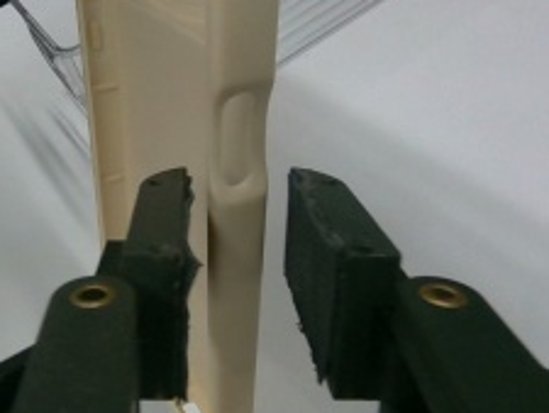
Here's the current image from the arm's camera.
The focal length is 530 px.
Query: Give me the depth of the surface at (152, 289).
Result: approximately 7.2 centimetres
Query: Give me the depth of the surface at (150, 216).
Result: approximately 8.6 centimetres
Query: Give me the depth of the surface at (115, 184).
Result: approximately 18.5 centimetres
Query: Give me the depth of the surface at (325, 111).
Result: approximately 26.6 centimetres
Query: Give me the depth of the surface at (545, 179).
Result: approximately 22.4 centimetres
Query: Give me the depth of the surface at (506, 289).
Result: approximately 19.9 centimetres
